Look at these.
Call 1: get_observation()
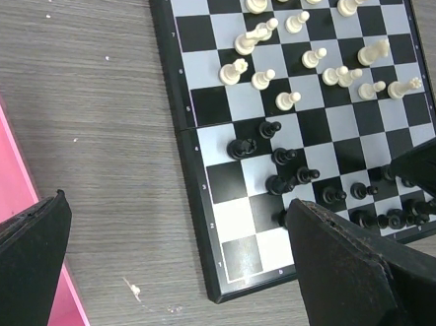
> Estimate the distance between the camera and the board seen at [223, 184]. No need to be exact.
318 mm
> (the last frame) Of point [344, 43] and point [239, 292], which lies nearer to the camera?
point [239, 292]
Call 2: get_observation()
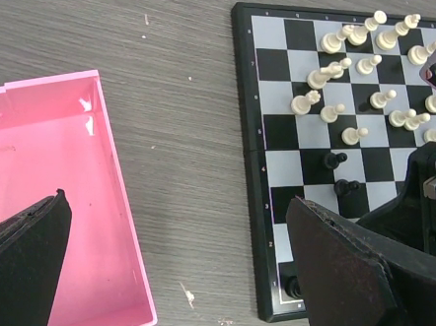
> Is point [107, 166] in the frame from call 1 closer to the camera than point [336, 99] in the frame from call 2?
yes
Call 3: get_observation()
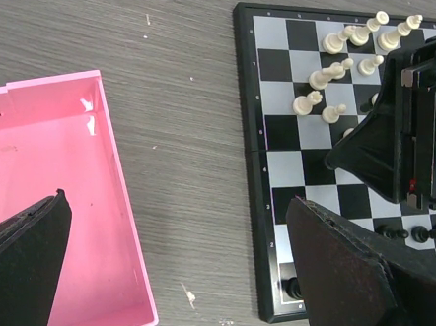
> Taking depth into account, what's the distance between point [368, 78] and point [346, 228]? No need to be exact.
312 mm
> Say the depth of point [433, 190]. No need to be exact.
233 mm
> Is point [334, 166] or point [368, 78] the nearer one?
point [334, 166]
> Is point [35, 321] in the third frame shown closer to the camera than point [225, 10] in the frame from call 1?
yes
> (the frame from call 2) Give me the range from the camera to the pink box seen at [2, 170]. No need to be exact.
286 mm
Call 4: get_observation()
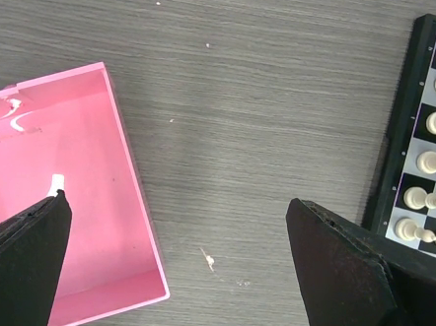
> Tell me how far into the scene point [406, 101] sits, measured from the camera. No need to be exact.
348 mm
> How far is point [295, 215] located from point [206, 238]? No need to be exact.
206 mm
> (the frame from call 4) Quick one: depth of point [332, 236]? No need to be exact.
108 mm
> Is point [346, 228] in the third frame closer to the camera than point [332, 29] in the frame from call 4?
yes
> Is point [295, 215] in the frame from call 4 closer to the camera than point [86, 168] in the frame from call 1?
yes
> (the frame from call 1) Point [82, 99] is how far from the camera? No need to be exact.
299 mm
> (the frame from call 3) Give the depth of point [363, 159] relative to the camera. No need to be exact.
292 mm
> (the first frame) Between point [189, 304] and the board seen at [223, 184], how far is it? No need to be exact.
101 mm
